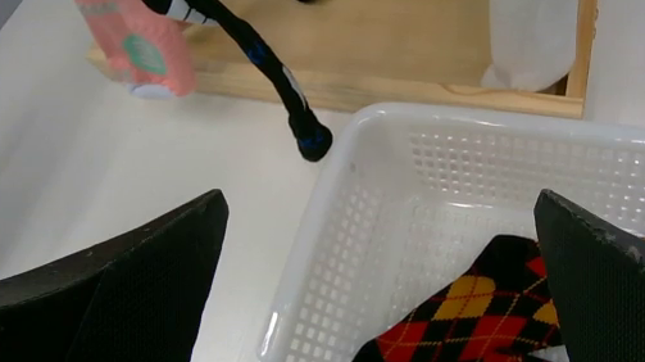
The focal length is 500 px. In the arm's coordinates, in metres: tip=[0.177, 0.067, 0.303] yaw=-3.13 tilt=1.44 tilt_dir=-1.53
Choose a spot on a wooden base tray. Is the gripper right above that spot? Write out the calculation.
Wooden base tray: at (395, 30)
Spot straight below the gripper: (463, 346)
Error right in the picture ≈ -0.052 m
Error up in the picture ≈ 0.338 m
Picture right, in the arm's axes = (cos(yaw), sin(yaw)) = (cos(-3.13), sin(-3.13)) = (-1.000, -0.012)
Picture up, in the arm's axes = (-sin(yaw), cos(yaw)) = (0.012, -1.000)
Move = error right · picture right + error up · picture up = -0.052 · (-1.000, -0.012) + 0.338 · (0.012, -1.000) = (0.056, -0.337) m
Goal = tip + move = (0.177, 0.067) + (0.056, -0.337) = (0.233, -0.270) m
Distance to move = √(0.056² + (-0.337)²) = 0.342 m
Lined up (within 0.02 m)? 0.342 ≥ 0.02, so no
